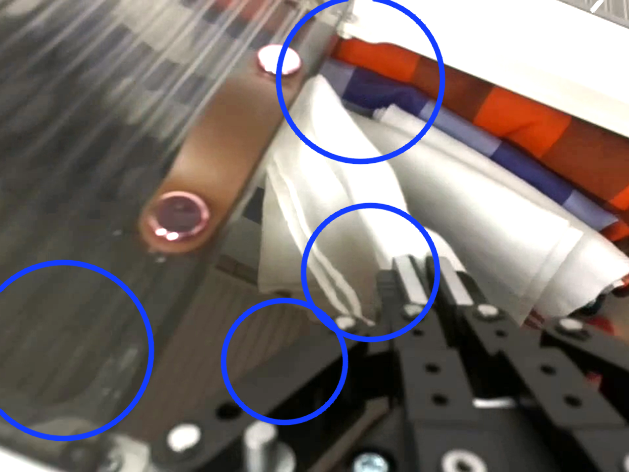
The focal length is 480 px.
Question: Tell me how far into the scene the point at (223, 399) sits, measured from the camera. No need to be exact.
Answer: It's 0.09 metres away.

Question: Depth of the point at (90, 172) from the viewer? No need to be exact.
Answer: Estimated at 0.15 metres.

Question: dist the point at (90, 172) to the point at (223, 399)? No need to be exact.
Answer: Close to 0.09 metres.

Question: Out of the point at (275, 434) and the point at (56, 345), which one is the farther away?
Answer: The point at (56, 345), by depth.

